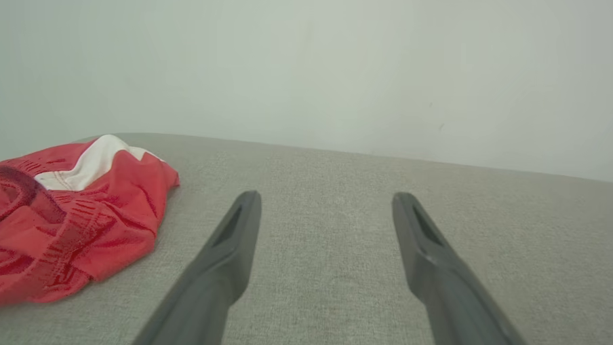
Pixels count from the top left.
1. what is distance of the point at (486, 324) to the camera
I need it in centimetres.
6.2 cm.
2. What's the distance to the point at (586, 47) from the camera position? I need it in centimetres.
54.0 cm.
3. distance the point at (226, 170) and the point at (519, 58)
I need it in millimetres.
527 mm.
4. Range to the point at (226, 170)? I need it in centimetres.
36.7 cm.
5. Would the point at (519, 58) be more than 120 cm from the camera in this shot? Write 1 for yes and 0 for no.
0
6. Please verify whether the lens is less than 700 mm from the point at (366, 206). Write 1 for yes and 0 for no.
1
